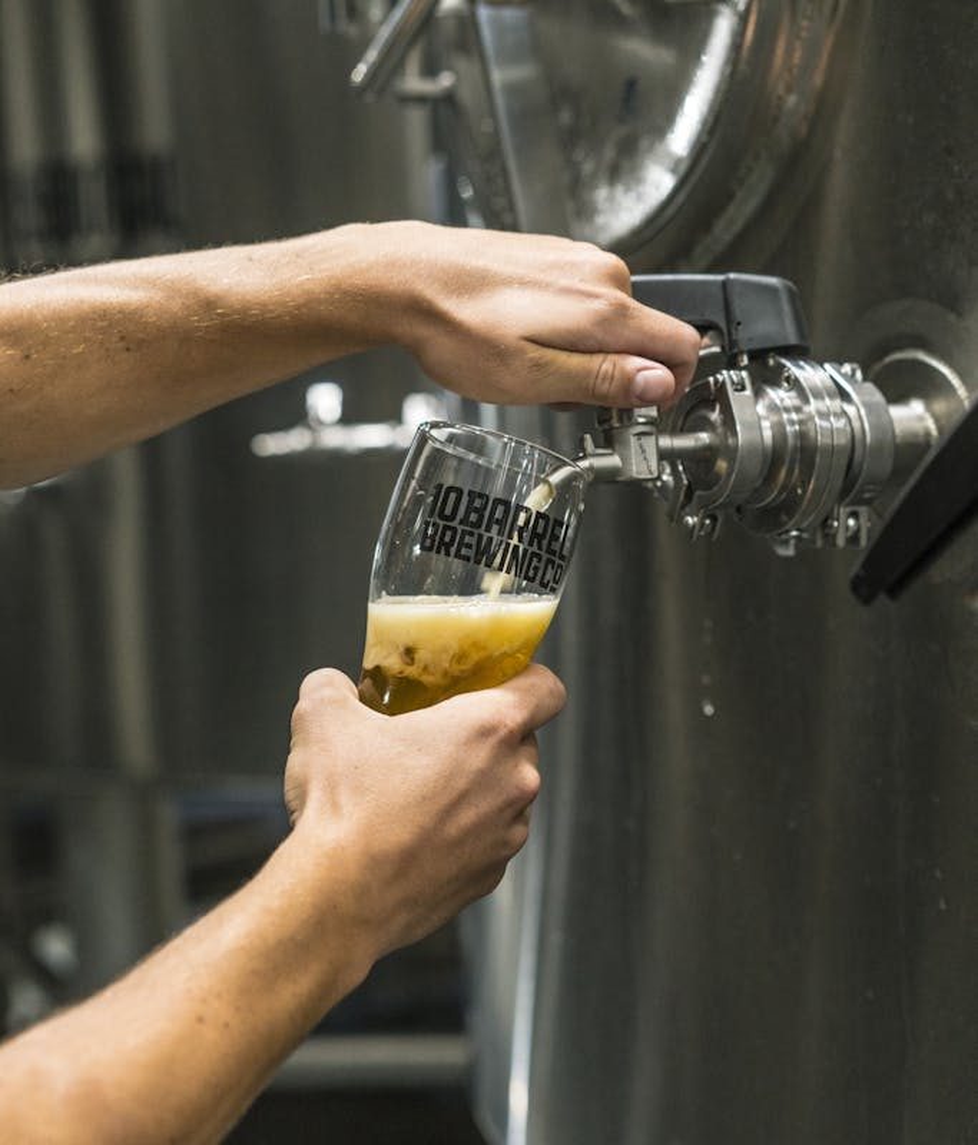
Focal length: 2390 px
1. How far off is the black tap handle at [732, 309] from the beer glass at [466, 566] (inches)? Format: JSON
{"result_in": 6.2}
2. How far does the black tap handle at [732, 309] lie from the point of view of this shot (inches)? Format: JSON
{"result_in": 36.3}
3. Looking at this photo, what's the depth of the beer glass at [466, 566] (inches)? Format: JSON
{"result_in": 33.6}
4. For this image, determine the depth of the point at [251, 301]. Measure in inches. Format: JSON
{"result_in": 41.5}
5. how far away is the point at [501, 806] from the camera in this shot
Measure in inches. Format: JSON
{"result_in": 34.5}
